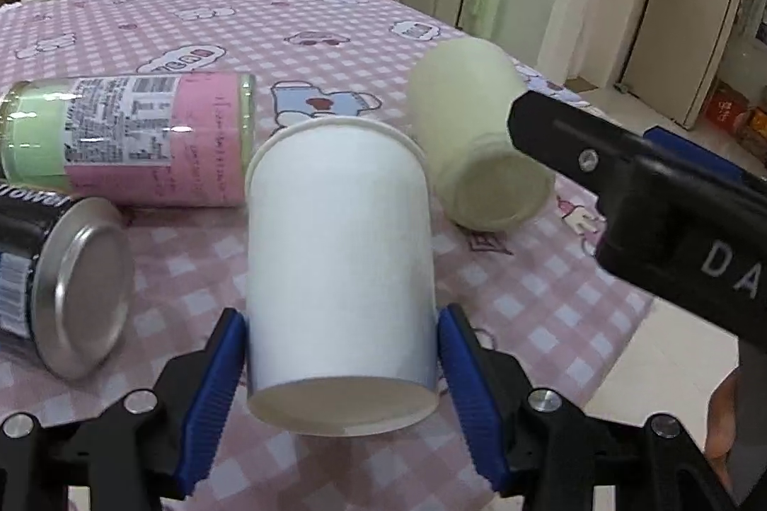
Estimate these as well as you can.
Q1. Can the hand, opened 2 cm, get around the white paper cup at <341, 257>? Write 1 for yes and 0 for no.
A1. 0

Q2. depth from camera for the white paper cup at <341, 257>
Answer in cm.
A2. 10.9

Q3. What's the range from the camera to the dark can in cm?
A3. 10.1

